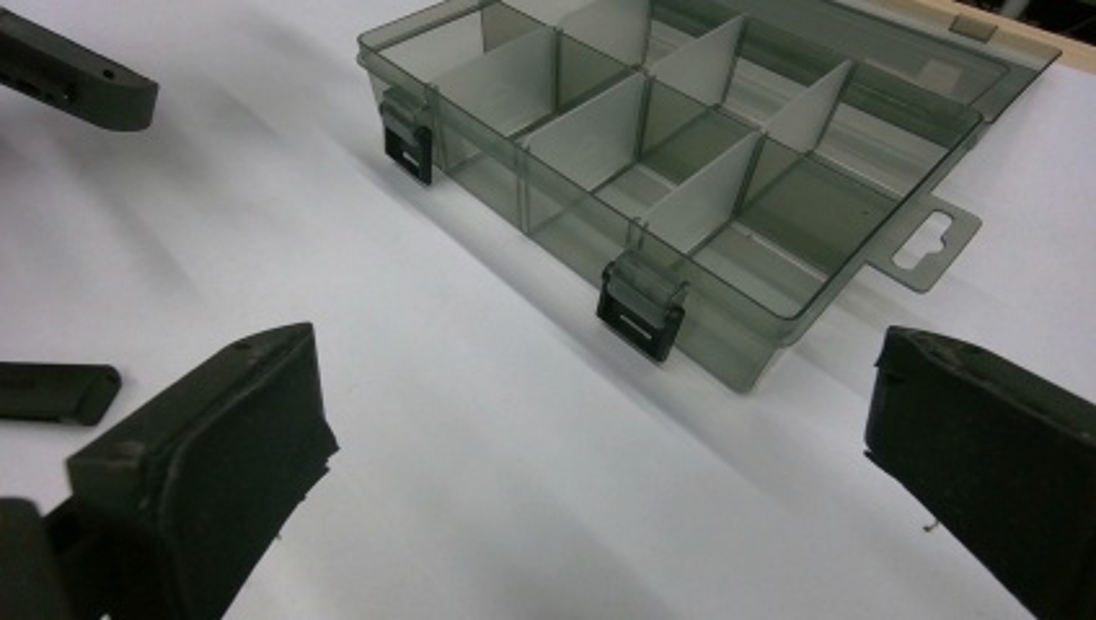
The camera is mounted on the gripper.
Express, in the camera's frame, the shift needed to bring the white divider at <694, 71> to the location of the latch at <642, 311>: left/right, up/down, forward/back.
1.3 in to the left; 3.9 in down; 2.7 in back.

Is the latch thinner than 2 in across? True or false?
True.

